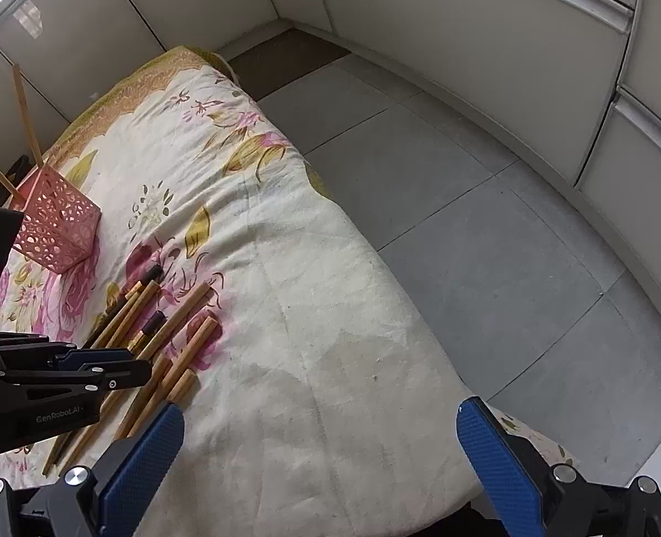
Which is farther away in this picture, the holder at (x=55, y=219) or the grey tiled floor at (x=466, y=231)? the grey tiled floor
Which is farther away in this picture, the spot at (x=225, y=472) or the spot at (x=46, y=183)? the spot at (x=46, y=183)
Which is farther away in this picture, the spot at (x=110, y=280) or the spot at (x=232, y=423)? the spot at (x=110, y=280)
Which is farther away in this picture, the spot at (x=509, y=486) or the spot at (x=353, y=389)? the spot at (x=353, y=389)
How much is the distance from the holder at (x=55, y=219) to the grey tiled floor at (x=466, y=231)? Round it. 58 centimetres
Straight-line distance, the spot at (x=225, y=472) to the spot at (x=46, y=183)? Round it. 32 centimetres
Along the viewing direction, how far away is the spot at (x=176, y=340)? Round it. 22 centimetres
